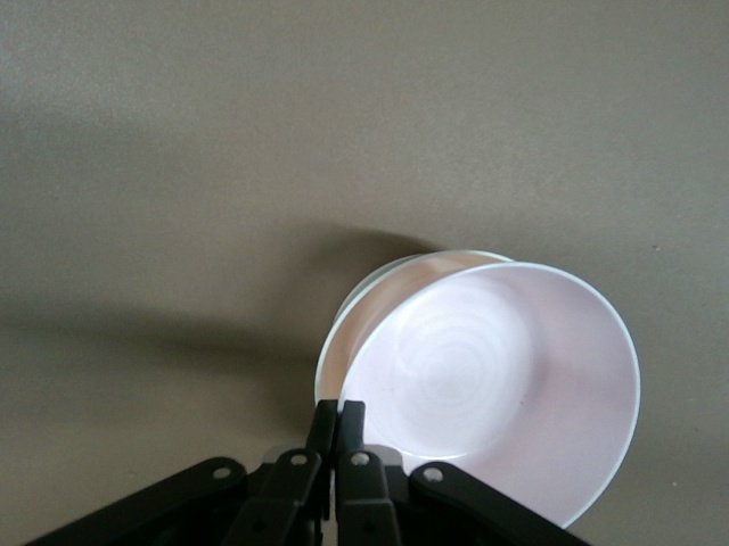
Q: Depth estimate for the spot at (98, 39), please. Measure in mm. Answer in a sentence.
A: The picture puts the spot at (98, 39) at a depth of 173 mm.
Q: I want to know how far the smooth pink bowl seen at (502, 374) is from the camera. Measure in mm. Answer in a sentence.
A: From the viewpoint of this photo, the smooth pink bowl seen at (502, 374) is 211 mm away.
Q: Give me the range from the camera to the spot at (672, 278). Measure in mm. Answer in a sentence.
A: The camera is separated from the spot at (672, 278) by 251 mm.
Q: does the spot at (326, 38) exceed 300 mm in distance from the camera
A: no
Q: Let me know the depth of the spot at (6, 319). Measure in mm. Answer in a sentence.
A: Seen from the camera, the spot at (6, 319) lies at a depth of 191 mm.
Q: How far are the smooth pink bowl seen at (502, 374) and the spot at (154, 118) from each other? Measure in mm. Answer in a sentence.
A: The smooth pink bowl seen at (502, 374) and the spot at (154, 118) are 193 mm apart.
Q: what depth is the spot at (154, 118) at
Measure in mm. Answer in a sentence.
A: From where the picture was taken, the spot at (154, 118) is about 183 mm away.
Q: Any idea how far the spot at (672, 278) is from the spot at (98, 39)? Measure in mm. Answer in a sentence.
A: distance from the spot at (672, 278) to the spot at (98, 39) is roughly 306 mm
